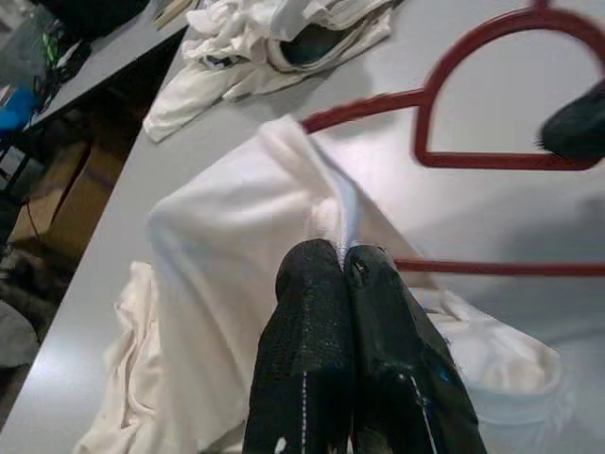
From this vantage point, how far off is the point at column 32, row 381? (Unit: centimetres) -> About 50.9 centimetres.
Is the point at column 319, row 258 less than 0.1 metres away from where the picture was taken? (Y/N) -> Y
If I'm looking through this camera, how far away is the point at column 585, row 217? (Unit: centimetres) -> It's about 25.8 centimetres away.
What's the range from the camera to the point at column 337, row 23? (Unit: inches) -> Approximately 18.9 inches.
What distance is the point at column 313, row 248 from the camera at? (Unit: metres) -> It's about 0.088 metres away.
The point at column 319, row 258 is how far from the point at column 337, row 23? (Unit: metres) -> That's roughly 0.479 metres.
